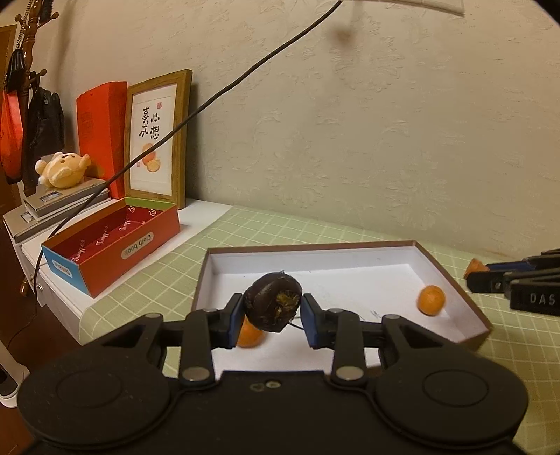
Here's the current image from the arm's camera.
Prompt: What's the minimum gripper opening that fits around the dark brown fruit at <271, 300>?
Response: Best guess: 0.03 m.

Prompt: Judging from the image, how far is the shallow white-lined box at <372, 280> from the red box at <148, 223>?
Response: Around 0.37 m, point to point.

Prompt: How far from the camera would you say the dark brown fruit at <271, 300> is?
Response: Roughly 0.14 m.

